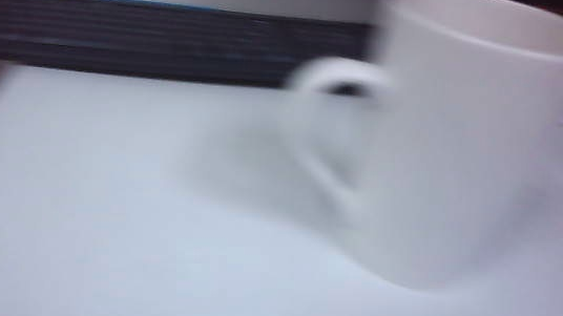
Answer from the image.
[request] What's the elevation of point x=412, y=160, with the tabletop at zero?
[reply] 2.7 inches
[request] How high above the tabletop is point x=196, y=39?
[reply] 1.0 inches
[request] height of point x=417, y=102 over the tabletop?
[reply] 3.7 inches
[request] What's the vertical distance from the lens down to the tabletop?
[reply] 6.6 inches
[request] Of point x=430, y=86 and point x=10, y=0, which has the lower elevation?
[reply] point x=10, y=0
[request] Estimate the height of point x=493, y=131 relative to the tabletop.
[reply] 3.6 inches
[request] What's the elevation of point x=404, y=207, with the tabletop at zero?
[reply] 1.8 inches
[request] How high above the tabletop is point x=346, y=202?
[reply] 1.2 inches
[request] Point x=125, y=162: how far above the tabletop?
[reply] 0.0 inches
